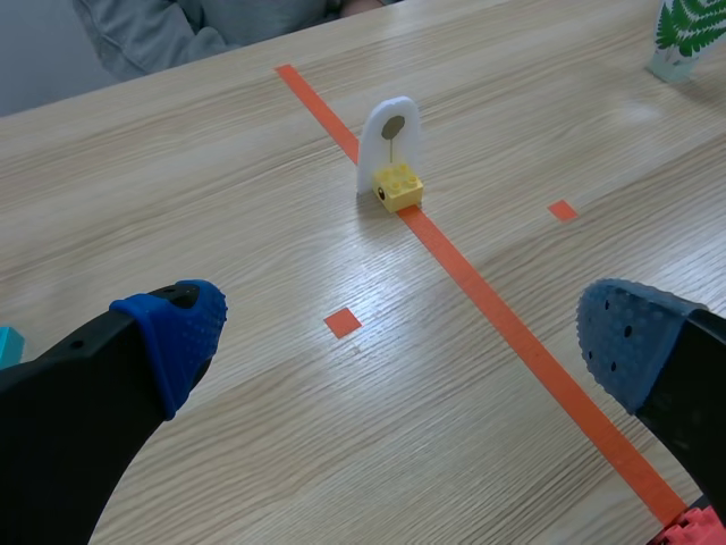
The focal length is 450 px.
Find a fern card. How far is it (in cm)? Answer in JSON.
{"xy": [692, 25], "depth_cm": 46.1}
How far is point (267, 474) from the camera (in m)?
0.27
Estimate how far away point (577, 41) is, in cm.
54.5
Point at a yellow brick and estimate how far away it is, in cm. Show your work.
Position in the image: (397, 184)
Endpoints: (376, 194), (419, 180)
Size in pixels = √((419 − 376)² + (194 − 180)²) = 45 px
Physical size ≈ 3.9 cm
Depth = focal length × physical size ÷ size in pixels = 450 × 3.9 ÷ 45 = 39.0 cm
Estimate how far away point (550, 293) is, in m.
0.34
